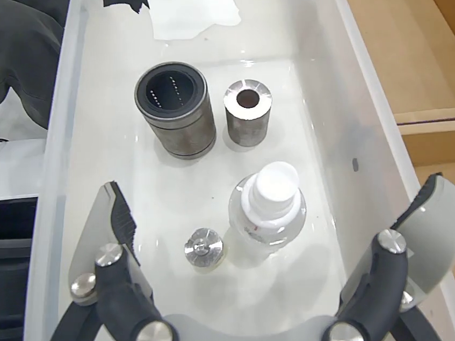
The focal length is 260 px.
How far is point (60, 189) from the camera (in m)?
0.132
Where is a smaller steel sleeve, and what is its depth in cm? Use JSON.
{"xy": [246, 111], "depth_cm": 19.9}
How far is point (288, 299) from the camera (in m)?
0.202
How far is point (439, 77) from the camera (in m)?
0.281
